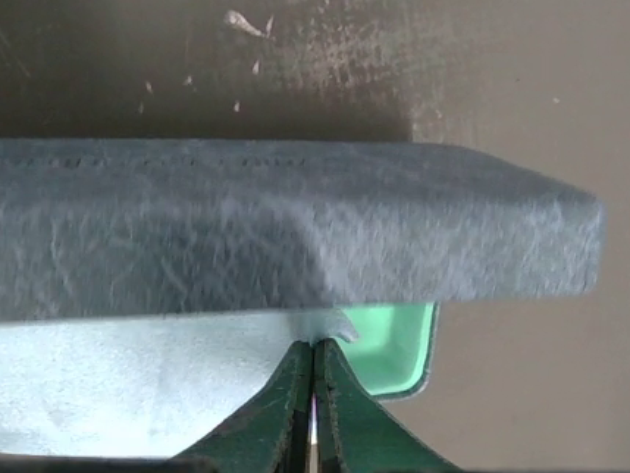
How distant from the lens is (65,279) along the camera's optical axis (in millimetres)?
81

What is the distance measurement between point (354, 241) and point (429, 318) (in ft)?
0.331

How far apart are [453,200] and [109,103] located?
0.327 feet

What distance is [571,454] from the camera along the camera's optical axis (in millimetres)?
238

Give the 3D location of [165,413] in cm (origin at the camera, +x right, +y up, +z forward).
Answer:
(-4.5, -5.3, 17.1)

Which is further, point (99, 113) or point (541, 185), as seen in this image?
point (99, 113)

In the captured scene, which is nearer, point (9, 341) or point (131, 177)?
point (131, 177)

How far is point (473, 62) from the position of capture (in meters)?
0.170

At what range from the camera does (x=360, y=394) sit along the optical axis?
104 millimetres

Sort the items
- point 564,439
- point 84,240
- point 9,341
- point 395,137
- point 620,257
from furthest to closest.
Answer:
point 564,439 > point 620,257 > point 395,137 > point 9,341 > point 84,240

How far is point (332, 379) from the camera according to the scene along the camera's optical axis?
0.364ft

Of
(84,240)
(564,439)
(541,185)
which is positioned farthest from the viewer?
(564,439)

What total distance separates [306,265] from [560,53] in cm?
13.0

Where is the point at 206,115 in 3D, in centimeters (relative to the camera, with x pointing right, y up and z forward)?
(-2.9, 3.3, 15.9)

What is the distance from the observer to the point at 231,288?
8.6 cm

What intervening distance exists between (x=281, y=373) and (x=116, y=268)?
4.6 centimetres

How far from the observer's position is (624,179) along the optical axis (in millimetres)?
196

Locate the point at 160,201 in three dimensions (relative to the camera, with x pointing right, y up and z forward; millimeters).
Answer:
(-23, 5, 86)

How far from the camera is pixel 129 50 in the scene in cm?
14.9

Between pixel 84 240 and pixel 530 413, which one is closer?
pixel 84 240

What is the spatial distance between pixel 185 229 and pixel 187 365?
0.093 m

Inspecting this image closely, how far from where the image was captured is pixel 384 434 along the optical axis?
0.281ft
